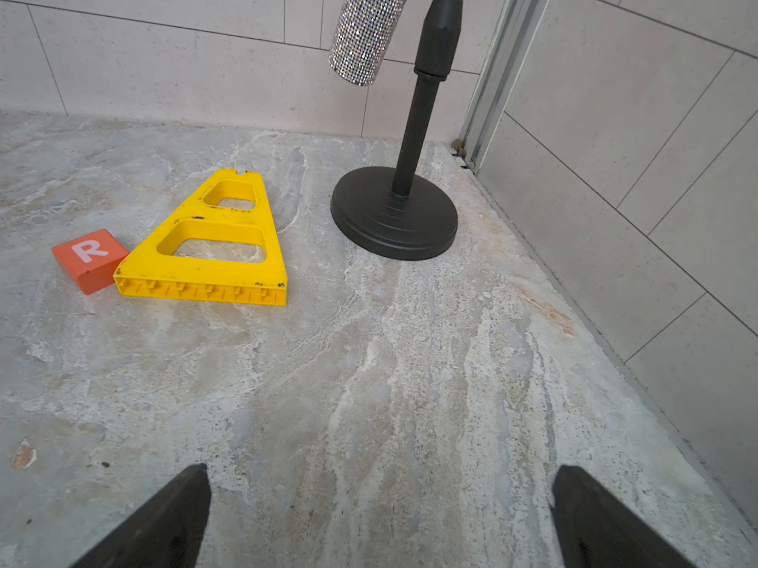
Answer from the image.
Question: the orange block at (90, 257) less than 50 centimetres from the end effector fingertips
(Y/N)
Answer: Y

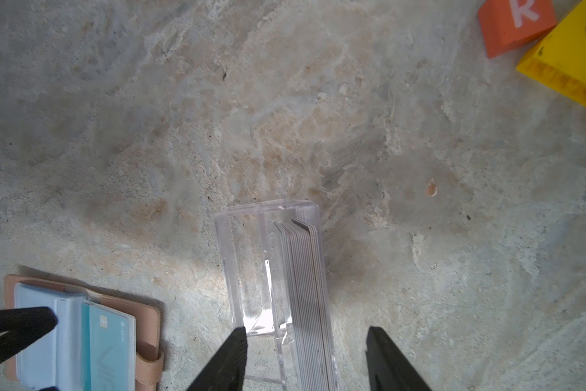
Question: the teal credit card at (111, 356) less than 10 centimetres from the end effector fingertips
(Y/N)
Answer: N

